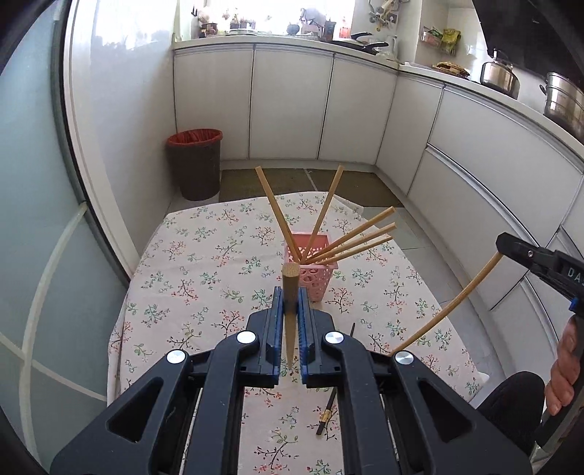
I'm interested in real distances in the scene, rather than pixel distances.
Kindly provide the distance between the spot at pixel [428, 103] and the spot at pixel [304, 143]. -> Going straight from the spot at pixel [428, 103] to the spot at pixel [304, 143] covers 0.713 metres.
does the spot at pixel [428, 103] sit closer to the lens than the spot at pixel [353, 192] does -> Yes
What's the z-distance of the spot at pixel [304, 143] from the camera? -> The range from the camera to the spot at pixel [304, 143] is 1.191 metres.
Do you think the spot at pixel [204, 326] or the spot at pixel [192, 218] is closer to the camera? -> Comparing the spot at pixel [204, 326] with the spot at pixel [192, 218], the nearer to the camera is the spot at pixel [204, 326].
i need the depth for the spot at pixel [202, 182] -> The distance between the lens and the spot at pixel [202, 182] is 0.957 metres.
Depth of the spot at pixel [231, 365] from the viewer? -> Looking through the camera, the spot at pixel [231, 365] is about 0.063 metres away.
